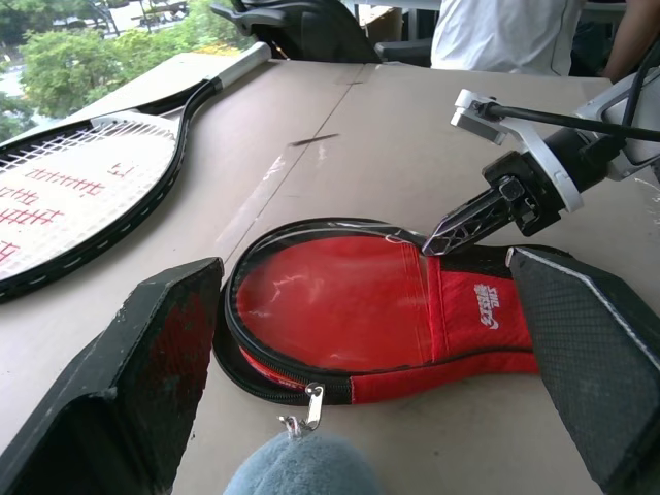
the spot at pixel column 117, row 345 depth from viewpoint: 62 mm
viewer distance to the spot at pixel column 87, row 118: 531 mm
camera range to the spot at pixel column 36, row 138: 489 mm
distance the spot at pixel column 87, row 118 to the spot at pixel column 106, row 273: 308 mm
